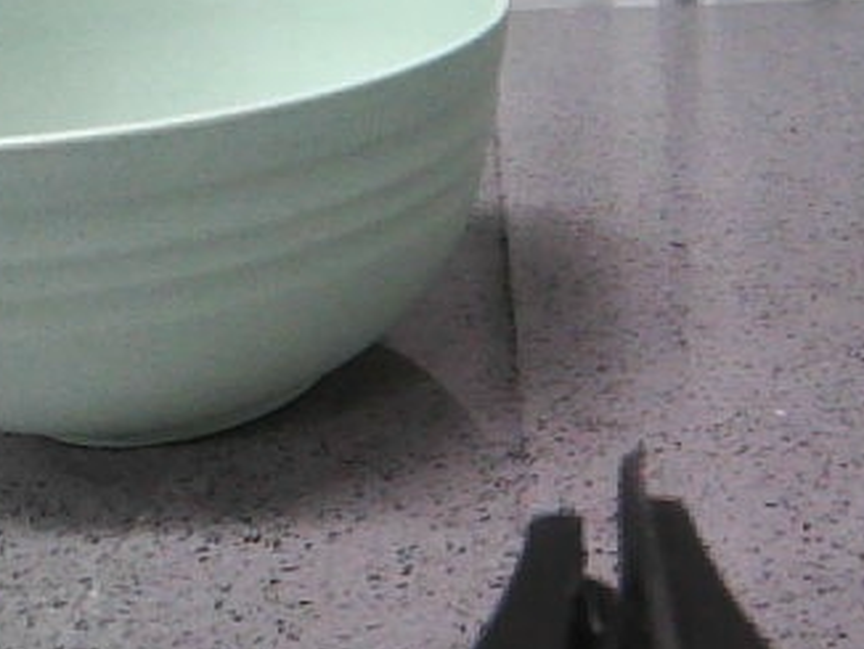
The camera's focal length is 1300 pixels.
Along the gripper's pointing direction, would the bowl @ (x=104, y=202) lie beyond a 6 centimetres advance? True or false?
true
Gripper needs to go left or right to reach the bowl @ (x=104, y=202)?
Pretty sure it's left.
